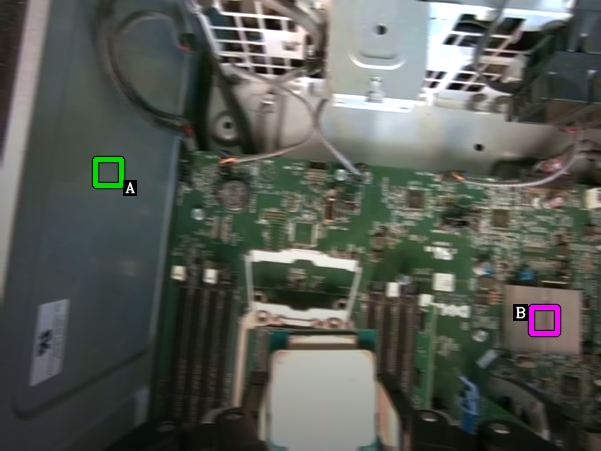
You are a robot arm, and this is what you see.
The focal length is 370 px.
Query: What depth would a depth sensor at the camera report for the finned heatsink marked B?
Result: 9.2 inches
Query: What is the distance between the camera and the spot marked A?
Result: 6.7 inches
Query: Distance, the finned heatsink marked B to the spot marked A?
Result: 10.5 inches
